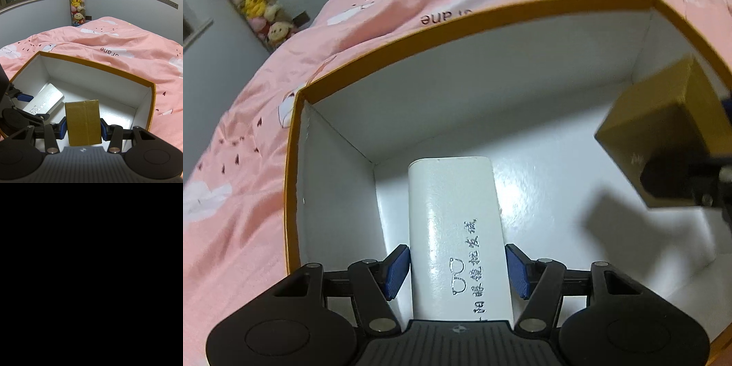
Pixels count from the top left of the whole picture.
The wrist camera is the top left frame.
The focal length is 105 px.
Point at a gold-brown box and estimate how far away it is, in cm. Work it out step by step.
Position in the image: (84, 124)
Edges: (66, 125), (100, 121)
Apparent size = √((100 − 66)² + (125 − 121)²) = 34 px
Actual size ≈ 3.9 cm
Distance = focal length × actual size / apparent size = 105 × 3.9 / 34 = 12.0 cm
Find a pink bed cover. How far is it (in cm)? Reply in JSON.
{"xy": [127, 46], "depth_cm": 39.6}
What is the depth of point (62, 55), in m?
0.227
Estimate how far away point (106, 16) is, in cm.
142.0
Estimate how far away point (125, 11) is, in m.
1.179
